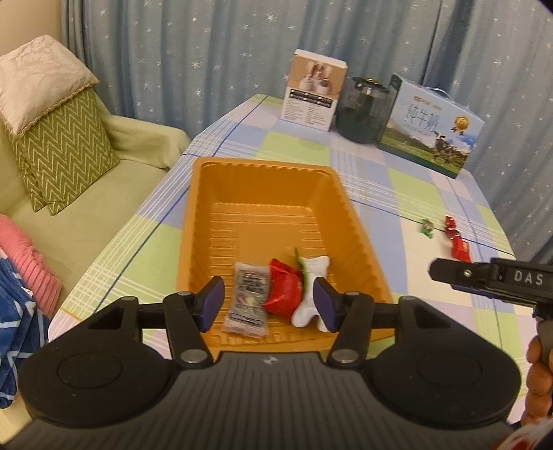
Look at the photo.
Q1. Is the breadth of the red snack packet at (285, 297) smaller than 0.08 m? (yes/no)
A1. yes

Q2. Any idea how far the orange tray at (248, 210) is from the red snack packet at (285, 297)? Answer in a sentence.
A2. The direct distance between the orange tray at (248, 210) and the red snack packet at (285, 297) works out to 0.167 m.

